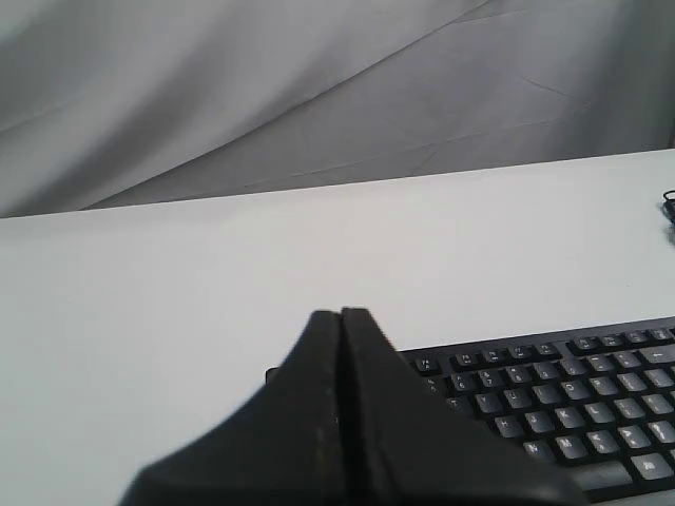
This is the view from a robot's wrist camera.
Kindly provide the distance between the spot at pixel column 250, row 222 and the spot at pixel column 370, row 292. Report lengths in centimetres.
17.7 cm
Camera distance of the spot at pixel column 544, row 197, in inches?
23.0 in
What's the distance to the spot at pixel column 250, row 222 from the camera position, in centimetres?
57.1 cm
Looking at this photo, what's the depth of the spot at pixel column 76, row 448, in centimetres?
33.4 cm
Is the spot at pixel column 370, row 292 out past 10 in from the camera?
yep
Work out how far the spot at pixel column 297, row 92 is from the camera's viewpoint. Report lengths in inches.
36.6 in
